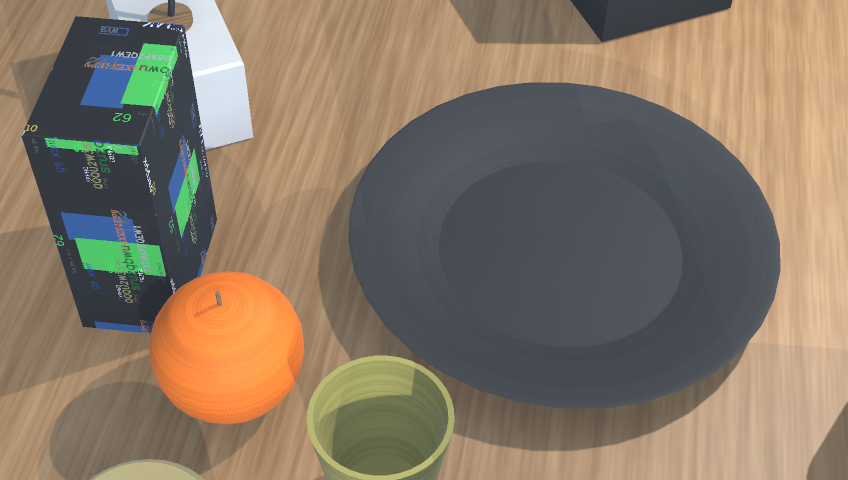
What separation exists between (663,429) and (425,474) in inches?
6.56

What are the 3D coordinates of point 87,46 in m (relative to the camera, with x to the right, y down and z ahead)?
(-0.179, -0.103, 0.670)

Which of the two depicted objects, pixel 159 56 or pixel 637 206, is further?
pixel 637 206

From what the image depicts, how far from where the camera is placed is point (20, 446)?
27.34 inches

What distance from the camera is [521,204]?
0.811 m

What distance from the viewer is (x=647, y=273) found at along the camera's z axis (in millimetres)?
775

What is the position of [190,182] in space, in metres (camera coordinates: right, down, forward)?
(-0.135, -0.033, 0.728)

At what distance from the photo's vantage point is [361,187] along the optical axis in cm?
79.2

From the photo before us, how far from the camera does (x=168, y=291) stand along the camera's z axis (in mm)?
711

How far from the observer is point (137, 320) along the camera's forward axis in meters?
0.736

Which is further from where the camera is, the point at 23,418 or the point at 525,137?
the point at 525,137

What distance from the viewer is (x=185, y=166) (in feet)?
2.340

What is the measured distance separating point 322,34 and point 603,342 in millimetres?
332

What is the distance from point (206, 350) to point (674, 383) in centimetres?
25.7

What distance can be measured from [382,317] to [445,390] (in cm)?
10.8

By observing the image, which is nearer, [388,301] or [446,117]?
[388,301]

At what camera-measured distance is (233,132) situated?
0.840 m
